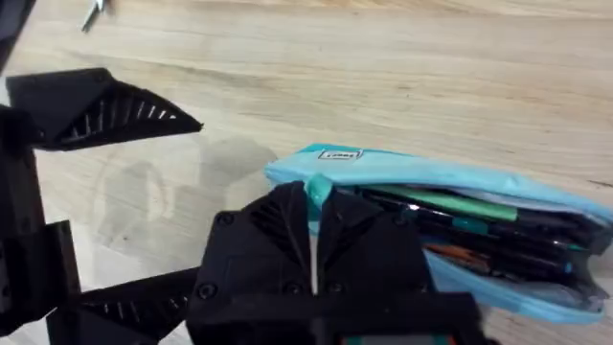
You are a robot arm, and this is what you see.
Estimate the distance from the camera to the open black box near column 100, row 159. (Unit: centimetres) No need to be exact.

Not in this picture

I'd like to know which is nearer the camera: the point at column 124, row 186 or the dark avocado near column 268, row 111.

Not found

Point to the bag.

column 460, row 230

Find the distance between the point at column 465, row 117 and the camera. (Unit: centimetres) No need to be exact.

About 30 cm

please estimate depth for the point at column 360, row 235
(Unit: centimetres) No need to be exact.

About 14 cm

